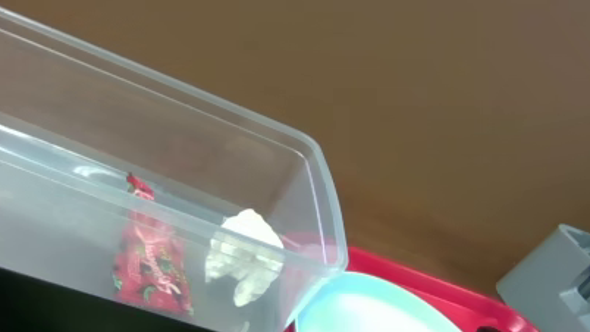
the point at (438, 49) observed depth ... 23 in
the point at (21, 27) observed depth ... 14 in
more distant of the point at (53, 271) / the point at (463, 11) ... the point at (463, 11)
camera depth of the point at (176, 293) ... 10 in
distance from camera to the point at (382, 249) ... 21 in
the point at (153, 2) depth estimate ... 21 in
the point at (463, 11) ↔ the point at (176, 293) distance ... 19 in
